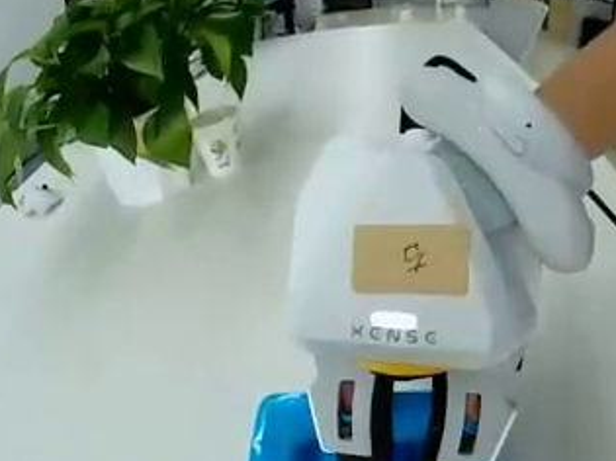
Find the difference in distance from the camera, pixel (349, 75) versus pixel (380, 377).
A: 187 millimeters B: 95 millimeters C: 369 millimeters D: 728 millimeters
D: 728 millimeters
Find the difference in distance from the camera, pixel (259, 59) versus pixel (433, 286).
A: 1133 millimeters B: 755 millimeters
A: 1133 millimeters
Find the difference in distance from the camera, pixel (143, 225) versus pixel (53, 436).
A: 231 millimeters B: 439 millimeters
A: 231 millimeters
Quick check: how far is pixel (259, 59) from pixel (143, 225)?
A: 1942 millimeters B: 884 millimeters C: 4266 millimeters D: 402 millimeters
B: 884 millimeters
